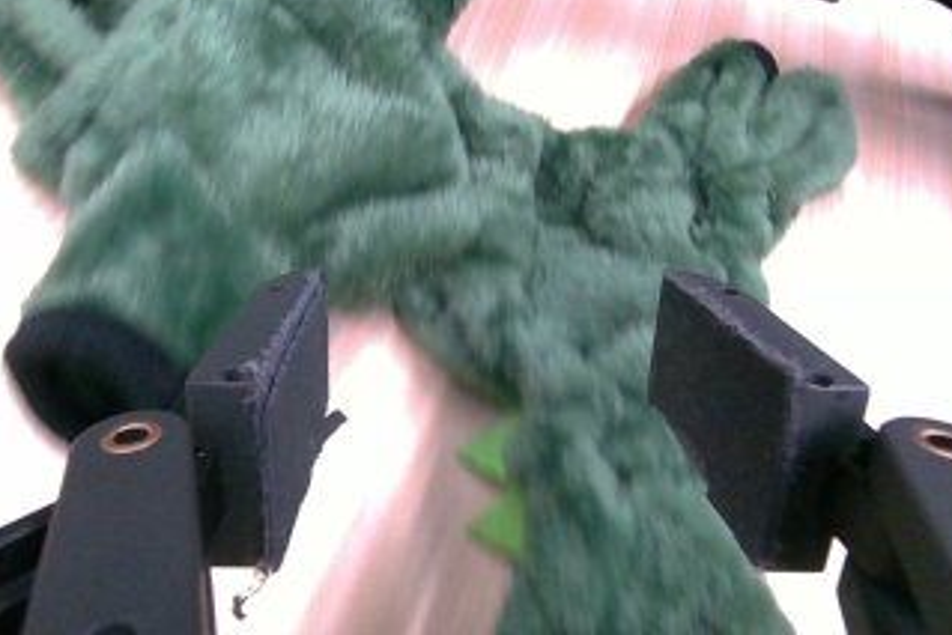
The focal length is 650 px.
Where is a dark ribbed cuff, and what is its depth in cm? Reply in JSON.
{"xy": [91, 371], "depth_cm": 11.7}
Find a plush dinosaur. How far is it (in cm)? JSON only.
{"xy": [267, 135], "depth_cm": 14.7}
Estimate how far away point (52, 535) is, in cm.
5.1
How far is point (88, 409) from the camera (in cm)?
11.7
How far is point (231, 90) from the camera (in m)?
0.15
